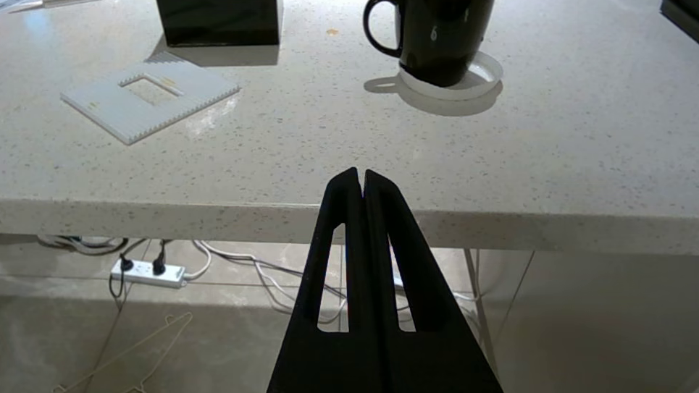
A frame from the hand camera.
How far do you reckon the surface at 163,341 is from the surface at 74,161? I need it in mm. The distance is about 973mm.
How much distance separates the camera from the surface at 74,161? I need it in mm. 378mm from the camera.
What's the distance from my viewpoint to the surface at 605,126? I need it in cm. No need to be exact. It's about 44cm away.
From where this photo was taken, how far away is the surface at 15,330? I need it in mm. The surface at 15,330 sits about 1216mm away.
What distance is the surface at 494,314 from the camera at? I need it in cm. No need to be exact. Maybe 111cm.
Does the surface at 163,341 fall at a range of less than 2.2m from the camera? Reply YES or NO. YES
